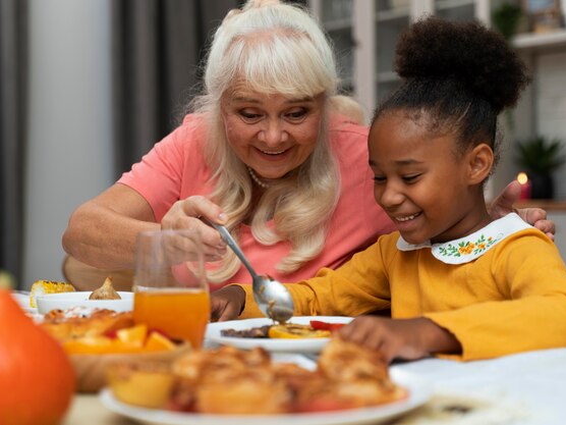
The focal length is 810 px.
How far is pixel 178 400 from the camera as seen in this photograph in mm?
583

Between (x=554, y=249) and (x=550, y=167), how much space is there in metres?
3.16

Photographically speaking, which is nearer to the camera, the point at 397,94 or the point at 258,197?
the point at 397,94

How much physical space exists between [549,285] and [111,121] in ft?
10.7

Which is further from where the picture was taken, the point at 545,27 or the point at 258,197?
the point at 545,27

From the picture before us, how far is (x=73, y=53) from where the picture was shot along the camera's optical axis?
3877 millimetres

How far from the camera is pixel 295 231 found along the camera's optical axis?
5.65 feet

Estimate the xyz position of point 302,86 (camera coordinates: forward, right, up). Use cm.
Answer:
(162, 4, 25)

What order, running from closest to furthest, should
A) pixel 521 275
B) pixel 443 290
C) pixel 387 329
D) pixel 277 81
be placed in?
pixel 387 329 → pixel 521 275 → pixel 443 290 → pixel 277 81

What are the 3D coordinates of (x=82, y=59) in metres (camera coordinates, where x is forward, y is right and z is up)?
(3.91, -0.96, 0.74)

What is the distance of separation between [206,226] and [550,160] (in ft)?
10.8

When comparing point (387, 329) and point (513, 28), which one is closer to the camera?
point (387, 329)

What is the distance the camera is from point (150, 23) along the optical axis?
398cm

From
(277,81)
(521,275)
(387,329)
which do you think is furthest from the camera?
(277,81)

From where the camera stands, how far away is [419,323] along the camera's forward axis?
911 mm

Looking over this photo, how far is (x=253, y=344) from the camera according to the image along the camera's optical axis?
0.90 metres

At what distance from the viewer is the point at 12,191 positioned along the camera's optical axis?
3479 mm

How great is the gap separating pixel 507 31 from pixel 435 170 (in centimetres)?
314

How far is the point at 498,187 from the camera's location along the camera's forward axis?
4.17 metres

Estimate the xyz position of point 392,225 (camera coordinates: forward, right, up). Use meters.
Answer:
(1.78, 0.24, -0.03)

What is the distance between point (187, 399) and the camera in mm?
578

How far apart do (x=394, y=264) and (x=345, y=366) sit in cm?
83

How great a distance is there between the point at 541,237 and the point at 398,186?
0.23 metres
